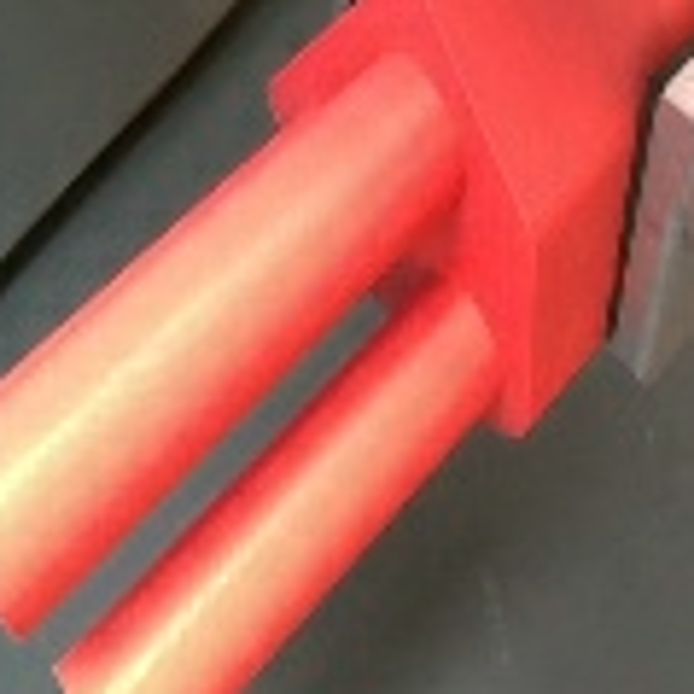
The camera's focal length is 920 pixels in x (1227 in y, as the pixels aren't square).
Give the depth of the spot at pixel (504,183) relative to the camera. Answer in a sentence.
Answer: Seen from the camera, the spot at pixel (504,183) lies at a depth of 11.3 cm.
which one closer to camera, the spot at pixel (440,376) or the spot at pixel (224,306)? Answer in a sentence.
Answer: Of the spot at pixel (440,376) and the spot at pixel (224,306), the shallower in depth is the spot at pixel (224,306).
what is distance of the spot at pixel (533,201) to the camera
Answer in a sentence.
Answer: The estimated depth of the spot at pixel (533,201) from the camera is 11.4 cm.
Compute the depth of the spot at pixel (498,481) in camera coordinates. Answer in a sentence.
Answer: The depth of the spot at pixel (498,481) is 19.7 cm.
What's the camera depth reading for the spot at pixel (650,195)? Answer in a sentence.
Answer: The z-distance from the camera to the spot at pixel (650,195) is 11.8 cm.
